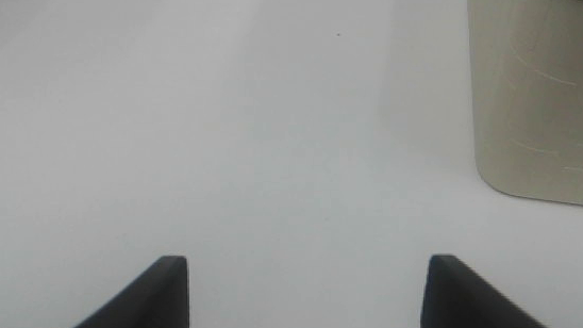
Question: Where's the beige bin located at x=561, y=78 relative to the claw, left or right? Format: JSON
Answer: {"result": "right"}

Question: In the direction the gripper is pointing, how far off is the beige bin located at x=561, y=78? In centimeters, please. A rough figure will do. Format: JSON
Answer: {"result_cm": 23}

